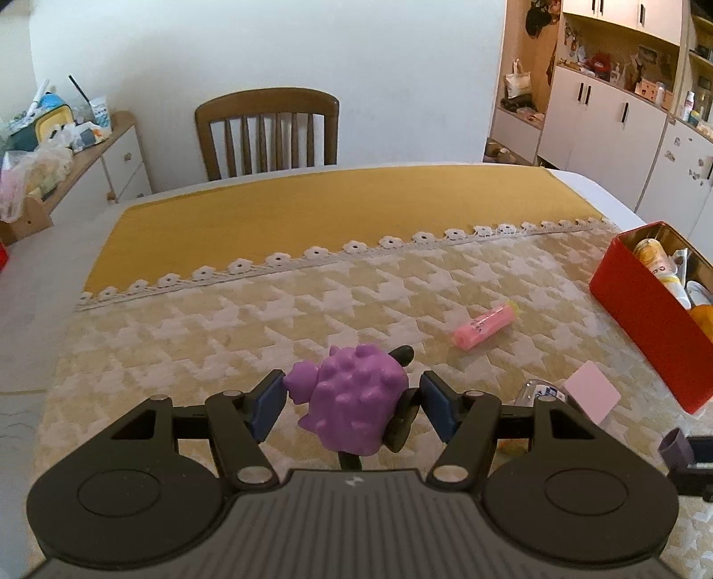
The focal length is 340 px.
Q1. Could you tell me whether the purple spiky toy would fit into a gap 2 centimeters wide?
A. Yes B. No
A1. B

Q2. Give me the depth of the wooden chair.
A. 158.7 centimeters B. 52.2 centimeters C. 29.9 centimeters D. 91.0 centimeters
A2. D

